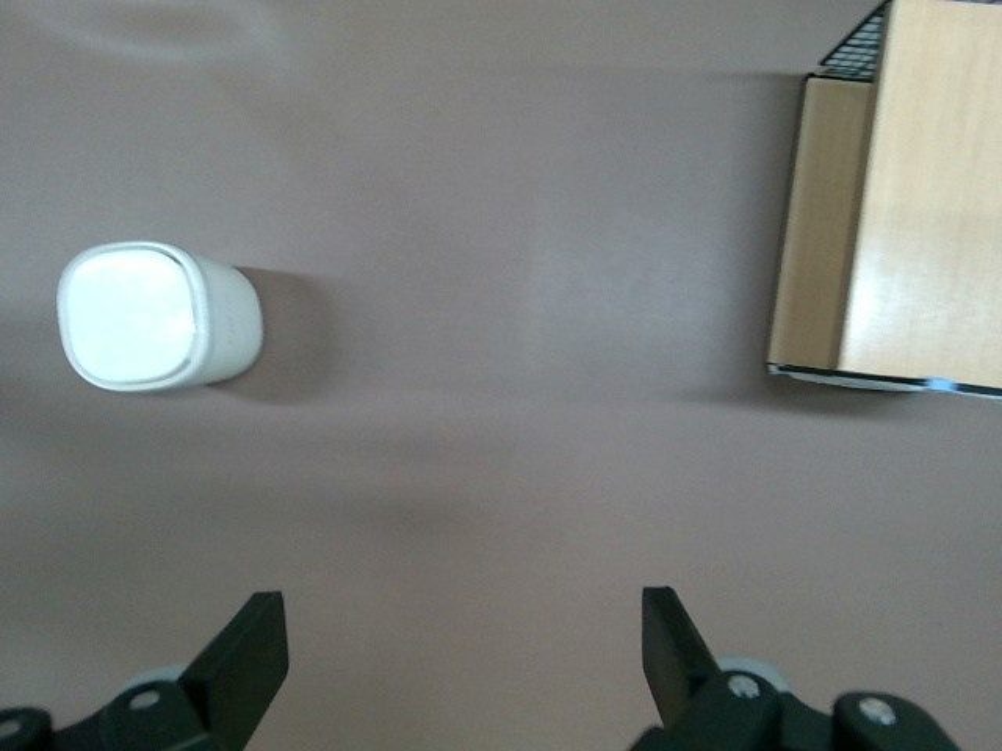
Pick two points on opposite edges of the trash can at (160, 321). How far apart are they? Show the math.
True size ≈ 12.8 cm
Edges: (160, 243), (160, 390)
Size in the image = 390 - 243 = 147 px
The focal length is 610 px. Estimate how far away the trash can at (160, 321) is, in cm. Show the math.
Depth = focal length * true size / size in the image = 610 * 12.8 / 147 = 53.1 cm
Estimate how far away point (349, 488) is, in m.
0.651
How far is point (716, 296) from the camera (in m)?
0.617
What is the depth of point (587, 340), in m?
0.628
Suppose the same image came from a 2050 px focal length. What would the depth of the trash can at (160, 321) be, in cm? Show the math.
Depth = focal length * true size / size in the image = 2050 * 12.8 / 147 = 178.5 cm
